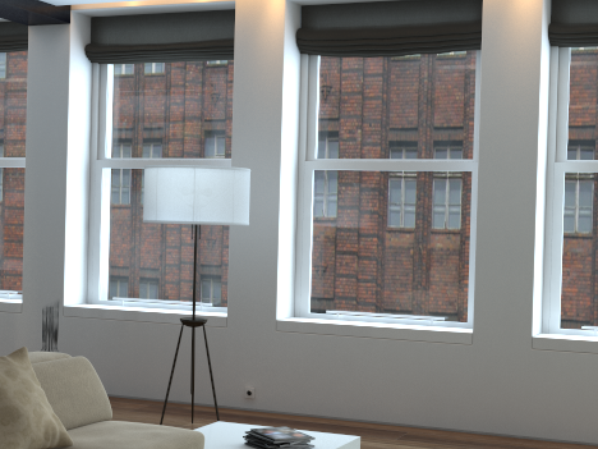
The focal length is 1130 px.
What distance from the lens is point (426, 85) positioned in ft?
26.8

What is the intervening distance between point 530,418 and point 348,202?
6.71 feet

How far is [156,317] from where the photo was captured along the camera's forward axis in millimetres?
8575

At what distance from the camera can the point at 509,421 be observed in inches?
297

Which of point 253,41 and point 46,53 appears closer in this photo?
point 253,41

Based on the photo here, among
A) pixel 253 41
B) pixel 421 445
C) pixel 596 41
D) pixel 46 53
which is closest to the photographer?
pixel 421 445

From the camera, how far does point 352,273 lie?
328 inches

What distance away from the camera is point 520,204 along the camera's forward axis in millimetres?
7530

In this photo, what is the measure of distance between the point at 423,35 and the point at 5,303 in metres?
3.95

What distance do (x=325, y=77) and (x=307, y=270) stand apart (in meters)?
1.44

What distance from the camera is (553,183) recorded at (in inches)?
306

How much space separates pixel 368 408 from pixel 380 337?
511 millimetres

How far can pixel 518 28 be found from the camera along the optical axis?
24.8 feet

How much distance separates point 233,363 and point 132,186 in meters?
1.74

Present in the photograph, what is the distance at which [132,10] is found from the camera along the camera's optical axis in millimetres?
8837

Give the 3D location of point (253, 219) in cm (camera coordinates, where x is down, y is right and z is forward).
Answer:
(-4, -33, 827)

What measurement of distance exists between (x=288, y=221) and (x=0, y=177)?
2742mm

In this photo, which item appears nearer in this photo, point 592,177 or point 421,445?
point 421,445

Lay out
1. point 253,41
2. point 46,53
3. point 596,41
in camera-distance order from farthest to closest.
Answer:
point 46,53 → point 253,41 → point 596,41

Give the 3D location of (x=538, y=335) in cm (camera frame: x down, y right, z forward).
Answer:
(74, 160, 758)

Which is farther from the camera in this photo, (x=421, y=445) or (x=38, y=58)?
(x=38, y=58)

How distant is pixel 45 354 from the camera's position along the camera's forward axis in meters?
5.58

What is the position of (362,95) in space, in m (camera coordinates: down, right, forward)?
(-0.95, 0.46, 8.36)
